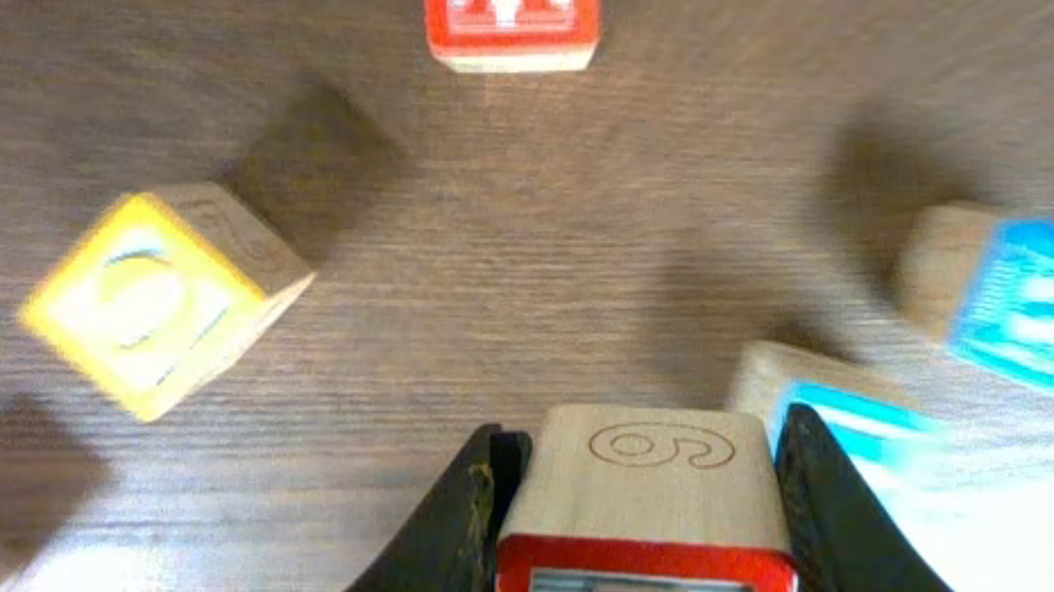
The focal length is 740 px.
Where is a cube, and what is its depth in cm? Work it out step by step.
Pixel: (644, 527)
Edge pixels: (511, 508), (780, 508)
Span in the image = 780 - 511 = 269 px
Real span ≈ 2.9 cm
Depth = focal length * real span / span in the image = 740 * 2.9 / 269 = 8.0 cm
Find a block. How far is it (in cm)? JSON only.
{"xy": [182, 277], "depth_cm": 13.3}
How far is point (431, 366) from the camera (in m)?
0.169
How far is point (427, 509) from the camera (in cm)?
7.0
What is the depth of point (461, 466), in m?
0.079
